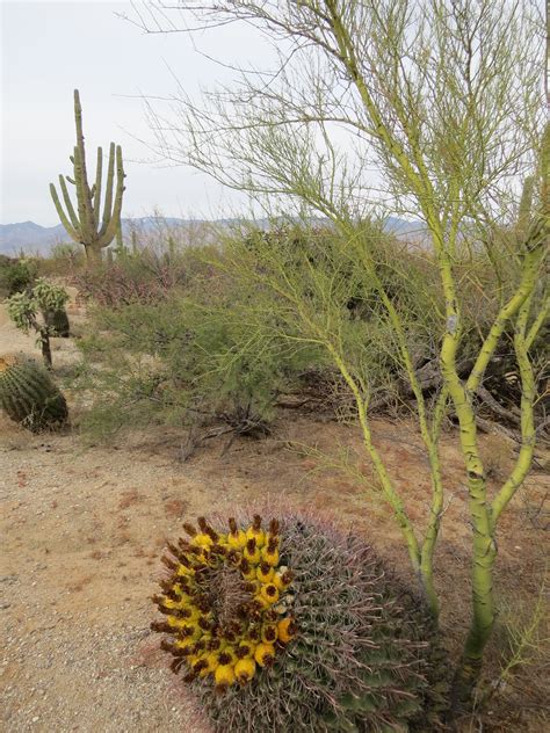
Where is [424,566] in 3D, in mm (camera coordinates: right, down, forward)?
(710, 953, 2514)

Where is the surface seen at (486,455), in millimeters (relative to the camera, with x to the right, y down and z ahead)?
(2147, 900, 5355)

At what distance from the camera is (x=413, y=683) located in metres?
2.04

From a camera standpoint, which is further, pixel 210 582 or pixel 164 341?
pixel 164 341

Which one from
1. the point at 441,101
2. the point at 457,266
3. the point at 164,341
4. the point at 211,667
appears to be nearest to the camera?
the point at 211,667

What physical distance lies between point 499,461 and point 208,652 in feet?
13.8

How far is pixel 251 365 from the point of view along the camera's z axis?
4965mm

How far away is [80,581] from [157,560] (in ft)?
1.67

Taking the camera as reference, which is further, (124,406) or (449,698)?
(124,406)

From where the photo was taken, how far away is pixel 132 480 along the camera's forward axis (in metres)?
4.91

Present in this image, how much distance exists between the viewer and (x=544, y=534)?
415cm

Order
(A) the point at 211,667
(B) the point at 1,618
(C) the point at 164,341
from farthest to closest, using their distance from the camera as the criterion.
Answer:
(C) the point at 164,341, (B) the point at 1,618, (A) the point at 211,667

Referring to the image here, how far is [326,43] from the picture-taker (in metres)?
2.28

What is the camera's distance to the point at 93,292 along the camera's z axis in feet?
47.5

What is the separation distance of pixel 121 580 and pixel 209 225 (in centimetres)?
241

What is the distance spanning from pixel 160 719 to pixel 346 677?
109cm

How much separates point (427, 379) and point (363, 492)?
2158mm

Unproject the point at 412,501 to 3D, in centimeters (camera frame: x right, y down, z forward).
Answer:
(118, 116, 455)

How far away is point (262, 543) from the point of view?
2.00 m

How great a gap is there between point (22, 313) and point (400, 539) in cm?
729

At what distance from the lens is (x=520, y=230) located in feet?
7.29

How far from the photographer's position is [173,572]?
2143 mm

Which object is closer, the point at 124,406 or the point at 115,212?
the point at 124,406
